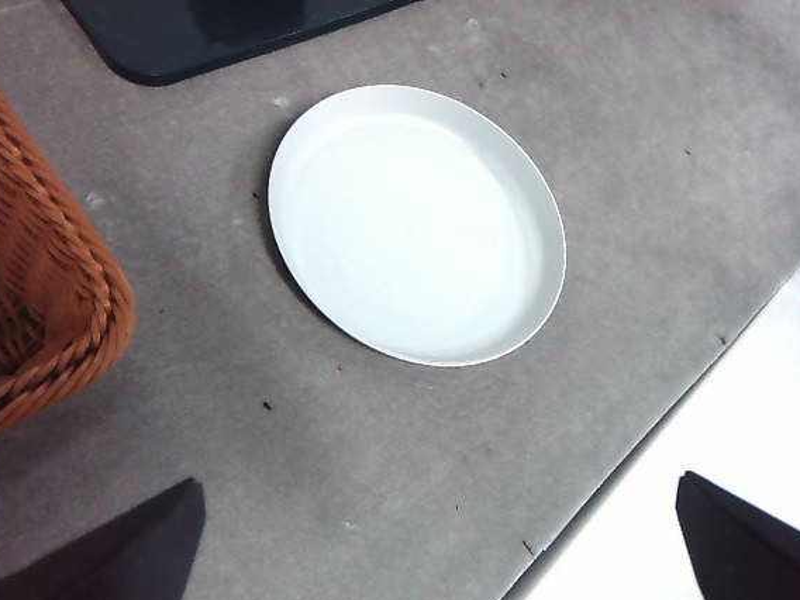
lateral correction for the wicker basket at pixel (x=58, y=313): left: 0.165 meters
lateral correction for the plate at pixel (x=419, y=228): left: 0.016 meters
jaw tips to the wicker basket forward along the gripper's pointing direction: 0.156 meters
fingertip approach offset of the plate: 0.289 meters
